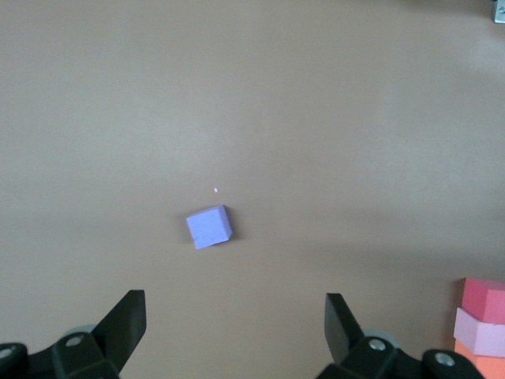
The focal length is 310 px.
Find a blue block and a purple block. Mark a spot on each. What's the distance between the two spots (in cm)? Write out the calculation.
Blue block: pixel (209, 224), depth ≈ 54.1 cm
Purple block: pixel (483, 339), depth ≈ 53.0 cm
Difference across the image ≈ 51.9 cm
Depth difference = 54.1 - 53.0 = 1.1 cm
Distance = √(difference across the image² + depth difference²) = √(51.9² + 1.1²) = 51.9 cm
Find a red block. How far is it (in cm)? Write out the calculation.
Position in the image: (483, 295)
Edge pixels: (483, 279), (483, 321)
Size in pixels = 321 - 279 = 42 px
Real size ≈ 7.4 cm
Distance = focal length · real size / size in pixels = 310 · 7.4 / 42 = 54.6 cm
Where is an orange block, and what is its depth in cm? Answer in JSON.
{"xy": [491, 366], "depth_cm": 53.2}
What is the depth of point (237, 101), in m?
0.584
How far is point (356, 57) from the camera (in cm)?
56.8
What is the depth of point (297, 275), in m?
0.602
